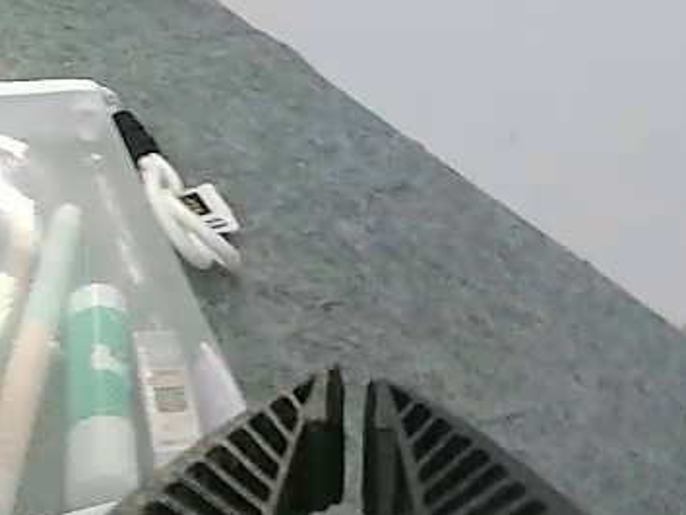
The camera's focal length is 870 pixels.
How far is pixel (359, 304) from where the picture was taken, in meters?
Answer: 0.369
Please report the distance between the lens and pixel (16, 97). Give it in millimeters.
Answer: 372
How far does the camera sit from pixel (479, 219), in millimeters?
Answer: 449
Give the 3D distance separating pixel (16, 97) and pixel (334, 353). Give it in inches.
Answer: 6.7
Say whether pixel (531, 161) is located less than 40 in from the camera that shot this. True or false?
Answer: true
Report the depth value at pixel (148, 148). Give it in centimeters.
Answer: 38.6
